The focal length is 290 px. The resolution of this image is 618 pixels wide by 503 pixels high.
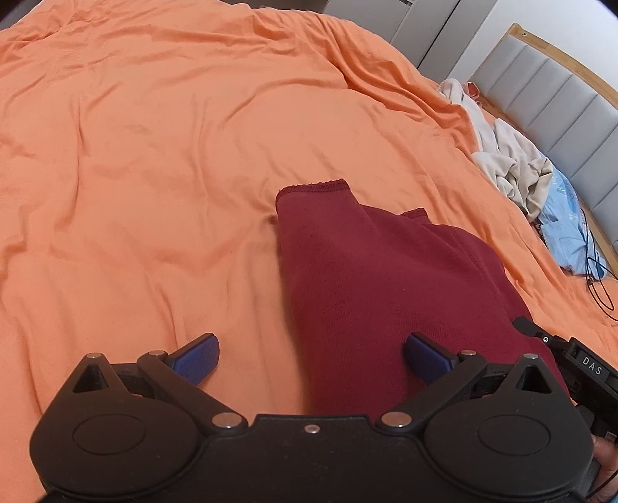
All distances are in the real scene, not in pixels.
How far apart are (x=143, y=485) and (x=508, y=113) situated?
5.254 ft

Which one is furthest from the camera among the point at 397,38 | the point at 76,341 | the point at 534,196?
the point at 397,38

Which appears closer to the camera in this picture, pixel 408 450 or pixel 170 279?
pixel 408 450

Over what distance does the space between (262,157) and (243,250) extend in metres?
0.16

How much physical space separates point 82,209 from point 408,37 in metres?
2.03

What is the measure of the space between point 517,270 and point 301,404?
47.2 cm

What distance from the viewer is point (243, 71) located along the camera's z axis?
0.47 metres

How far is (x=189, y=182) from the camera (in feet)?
0.90

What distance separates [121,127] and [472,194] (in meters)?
0.58

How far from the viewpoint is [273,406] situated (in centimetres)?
14.8

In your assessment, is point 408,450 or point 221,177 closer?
point 408,450

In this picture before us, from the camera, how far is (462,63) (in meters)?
1.51

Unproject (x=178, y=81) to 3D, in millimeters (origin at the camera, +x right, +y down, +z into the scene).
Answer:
(-232, -321, 383)

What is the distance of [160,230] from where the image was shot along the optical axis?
0.23 metres

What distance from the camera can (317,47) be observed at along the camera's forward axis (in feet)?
2.09

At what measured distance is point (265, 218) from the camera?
0.27m

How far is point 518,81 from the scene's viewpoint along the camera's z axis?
3.032ft

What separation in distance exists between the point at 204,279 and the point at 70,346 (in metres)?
0.12

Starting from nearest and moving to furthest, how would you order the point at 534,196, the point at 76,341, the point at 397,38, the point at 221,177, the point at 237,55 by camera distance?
the point at 76,341
the point at 221,177
the point at 237,55
the point at 534,196
the point at 397,38

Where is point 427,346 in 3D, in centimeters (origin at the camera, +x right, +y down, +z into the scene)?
(5.2, 3.6, 12.1)

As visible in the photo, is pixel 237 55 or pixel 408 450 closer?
pixel 408 450

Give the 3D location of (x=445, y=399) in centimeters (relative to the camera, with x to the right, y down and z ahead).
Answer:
(3.6, 3.6, 6.7)

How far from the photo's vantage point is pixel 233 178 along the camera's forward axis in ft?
0.97
